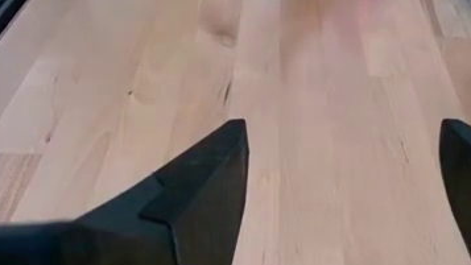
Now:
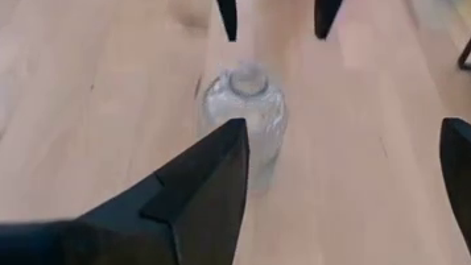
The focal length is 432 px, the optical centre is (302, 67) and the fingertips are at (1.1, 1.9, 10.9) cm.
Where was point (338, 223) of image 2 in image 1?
[358, 224]
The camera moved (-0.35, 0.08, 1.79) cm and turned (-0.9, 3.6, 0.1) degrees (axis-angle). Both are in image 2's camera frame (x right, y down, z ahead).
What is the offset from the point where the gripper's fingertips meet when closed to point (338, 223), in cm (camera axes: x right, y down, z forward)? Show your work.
In image 1: (358, 224)
Lens distortion: small
With the camera's turn undone = (358, 224) rotated by (0.9, -3.6, -0.1) degrees = (331, 215)
Disparity in y = 215 - 223 = -8 px, too small to triangulate
Estimated depth ~ 31.6 cm
Right of the camera = (x - centre x) * depth / focal length = (338 - 302) * 31.6 / 432 = 2.6 cm
Down from the camera = (y - centre y) * depth / focal length = (223 - 67) * 31.6 / 432 = 11.4 cm
Offset = (right, down, depth) - fingertips = (2.6, 11.4, 31.6) - (1.1, 1.9, 10.9) = (1.5, 9.5, 20.7) cm
Between the fingers? no
